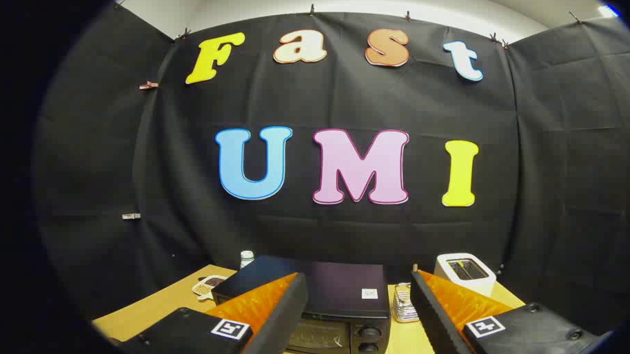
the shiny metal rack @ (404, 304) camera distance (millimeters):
479
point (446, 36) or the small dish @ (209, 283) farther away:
point (446, 36)
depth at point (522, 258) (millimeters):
655
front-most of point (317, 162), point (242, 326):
point (242, 326)
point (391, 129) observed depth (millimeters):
828
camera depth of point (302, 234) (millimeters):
846
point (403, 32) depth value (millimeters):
849
